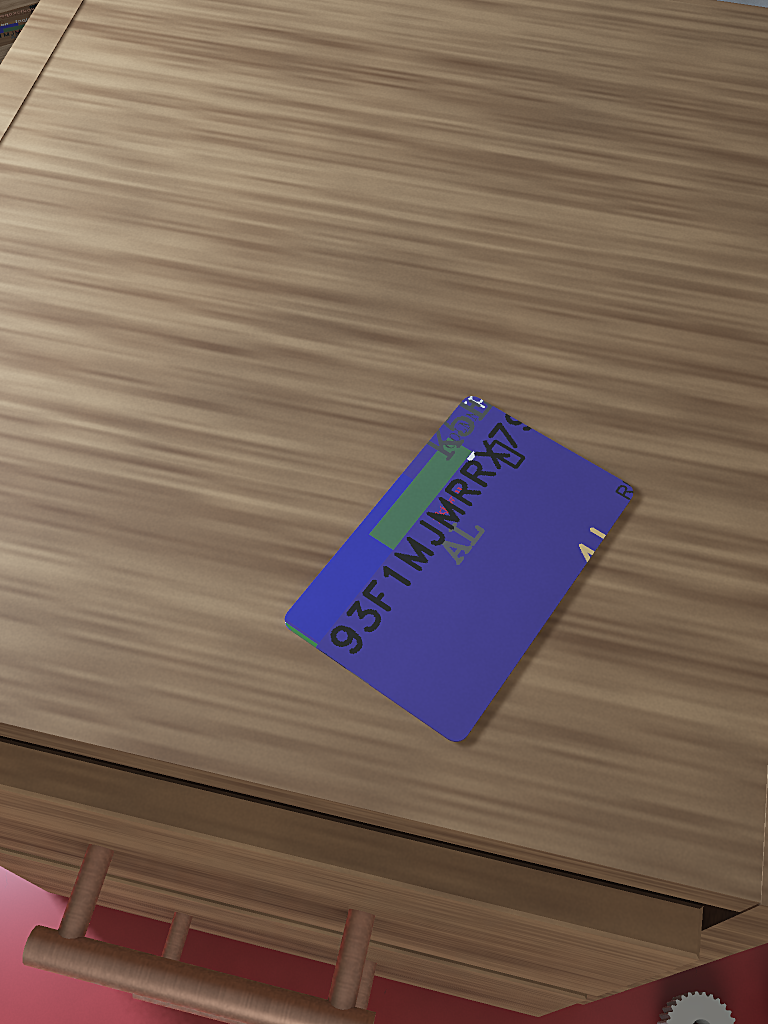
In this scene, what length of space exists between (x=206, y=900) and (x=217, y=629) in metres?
0.170

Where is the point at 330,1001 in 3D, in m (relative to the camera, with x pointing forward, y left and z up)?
(0.285, 0.015, -0.137)

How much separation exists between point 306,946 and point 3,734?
0.229m

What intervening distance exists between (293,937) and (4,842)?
0.411 ft

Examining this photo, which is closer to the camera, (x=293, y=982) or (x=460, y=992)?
(x=460, y=992)

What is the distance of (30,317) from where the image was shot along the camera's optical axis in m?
0.302

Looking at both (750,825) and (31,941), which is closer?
(750,825)

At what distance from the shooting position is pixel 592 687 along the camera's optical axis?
0.813 ft

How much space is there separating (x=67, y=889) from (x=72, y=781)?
24.2cm

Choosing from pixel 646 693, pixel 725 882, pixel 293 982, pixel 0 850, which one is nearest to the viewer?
pixel 725 882

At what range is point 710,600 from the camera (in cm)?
25.9

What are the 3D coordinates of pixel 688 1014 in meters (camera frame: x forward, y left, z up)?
(0.475, -0.142, -0.234)

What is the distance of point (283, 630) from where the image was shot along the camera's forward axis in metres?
0.255

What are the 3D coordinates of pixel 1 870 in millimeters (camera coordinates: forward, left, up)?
(522, 195, -183)

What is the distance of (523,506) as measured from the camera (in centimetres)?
27.1

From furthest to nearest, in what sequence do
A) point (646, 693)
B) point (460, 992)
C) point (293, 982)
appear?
point (293, 982) > point (460, 992) > point (646, 693)

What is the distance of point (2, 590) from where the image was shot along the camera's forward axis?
10.23 inches

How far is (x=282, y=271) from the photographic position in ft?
1.021

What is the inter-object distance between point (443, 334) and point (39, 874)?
0.291 m

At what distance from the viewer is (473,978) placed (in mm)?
390

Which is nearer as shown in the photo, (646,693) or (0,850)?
(646,693)

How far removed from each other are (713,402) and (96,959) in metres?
0.234

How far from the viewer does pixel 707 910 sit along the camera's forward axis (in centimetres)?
26.4
